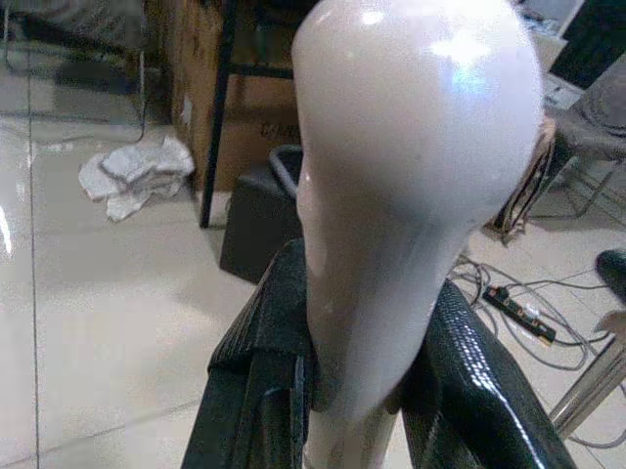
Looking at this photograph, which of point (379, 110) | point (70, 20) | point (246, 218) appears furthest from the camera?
point (70, 20)

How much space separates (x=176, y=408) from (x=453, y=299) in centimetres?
83.3

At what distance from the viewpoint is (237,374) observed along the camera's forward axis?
6.1 centimetres

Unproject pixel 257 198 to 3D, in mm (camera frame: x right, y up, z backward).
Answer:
(-128, 79, -878)

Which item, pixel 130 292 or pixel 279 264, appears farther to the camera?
pixel 130 292

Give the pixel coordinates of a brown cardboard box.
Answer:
(259, 106)

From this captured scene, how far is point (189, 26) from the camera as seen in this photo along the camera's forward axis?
114.8 cm

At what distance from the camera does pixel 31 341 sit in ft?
2.590

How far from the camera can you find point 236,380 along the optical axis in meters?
0.061

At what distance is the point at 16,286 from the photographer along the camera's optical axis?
0.857 meters

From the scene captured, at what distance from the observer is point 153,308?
2.972 ft

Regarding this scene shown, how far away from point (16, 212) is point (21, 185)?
111mm

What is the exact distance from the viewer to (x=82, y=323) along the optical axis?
2.759ft

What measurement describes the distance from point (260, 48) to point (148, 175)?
0.471 m

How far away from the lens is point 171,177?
3.790 feet

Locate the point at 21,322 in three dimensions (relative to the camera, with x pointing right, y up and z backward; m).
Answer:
(-0.601, -0.180, -0.809)

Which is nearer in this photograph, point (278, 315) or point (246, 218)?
point (278, 315)

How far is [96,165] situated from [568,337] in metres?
1.524
